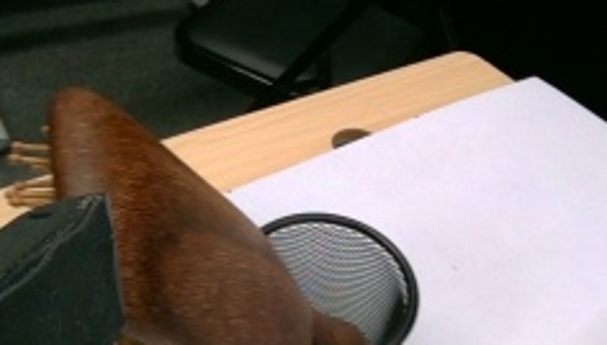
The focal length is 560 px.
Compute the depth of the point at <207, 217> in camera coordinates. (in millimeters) Roughly 176mm.
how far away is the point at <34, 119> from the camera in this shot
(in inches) Approximately 57.3in.
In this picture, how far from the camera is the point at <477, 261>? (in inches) 16.2in from the camera.
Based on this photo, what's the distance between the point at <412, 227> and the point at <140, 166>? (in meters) Just about 0.306m.
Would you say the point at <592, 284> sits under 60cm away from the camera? Yes
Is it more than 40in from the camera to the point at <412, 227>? No
